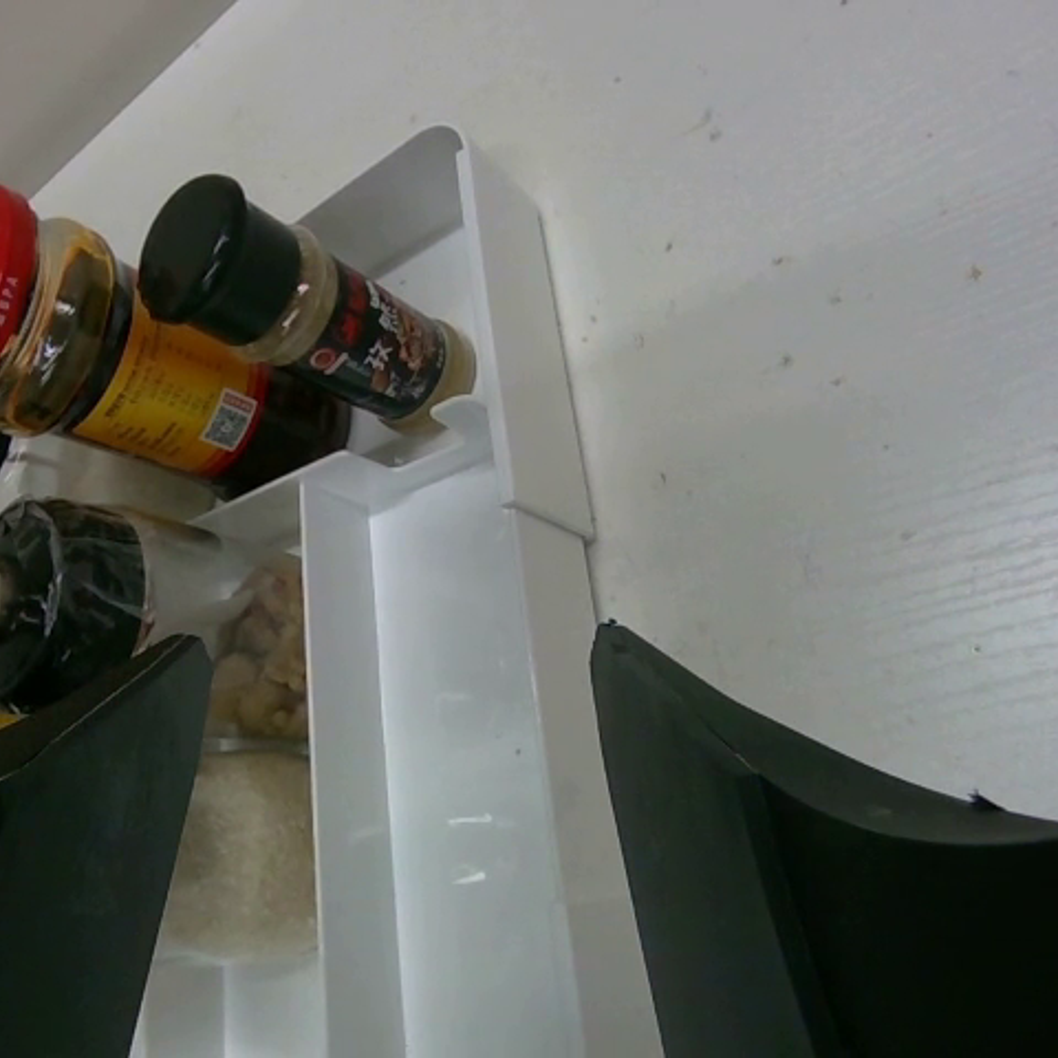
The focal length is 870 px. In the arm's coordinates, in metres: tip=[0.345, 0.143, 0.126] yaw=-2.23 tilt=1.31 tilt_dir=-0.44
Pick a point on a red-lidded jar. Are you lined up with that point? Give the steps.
Red-lidded jar: at (29, 331)
Spot straight below the gripper: (666, 718)
Gap right in the picture ≈ -0.109 m
Gap up in the picture ≈ 0.099 m
Picture right, in the arm's axes = (cos(yaw), sin(yaw)) = (cos(-2.23), sin(-2.23)) = (-0.612, -0.790)
Picture up, in the arm's axes = (-sin(yaw), cos(yaw)) = (0.790, -0.612)
Move = gap right · picture right + gap up · picture up = -0.109 · (-0.612, -0.790) + 0.099 · (0.790, -0.612) = (0.145, 0.026) m
Goal = tip + move = (0.345, 0.143) + (0.145, 0.026) = (0.490, 0.169) m
Length of the move = √(0.145² + 0.026²) = 0.147 m
Lined up (within 0.02 m)? 0.147 ≥ 0.02, so no
